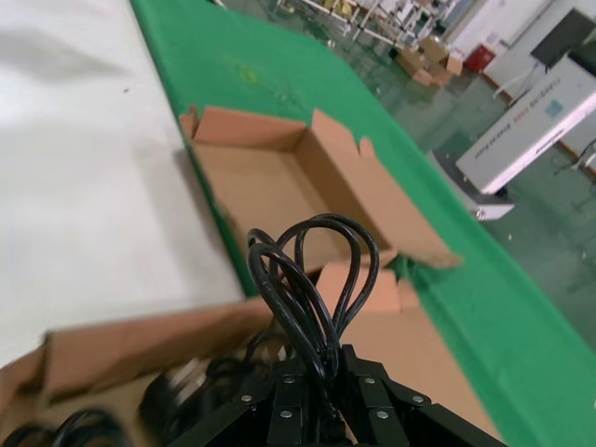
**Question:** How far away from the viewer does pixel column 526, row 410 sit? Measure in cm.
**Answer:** Somewhere near 45.8 cm.

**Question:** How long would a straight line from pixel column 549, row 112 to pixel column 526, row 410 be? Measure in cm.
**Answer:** Looks like 212.7 cm.

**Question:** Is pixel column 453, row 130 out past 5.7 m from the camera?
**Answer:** No

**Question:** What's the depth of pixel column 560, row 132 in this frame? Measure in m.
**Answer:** The depth is 2.102 m.

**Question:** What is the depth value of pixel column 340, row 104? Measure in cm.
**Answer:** It's 81.9 cm away.

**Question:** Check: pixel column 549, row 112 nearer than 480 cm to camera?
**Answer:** Yes

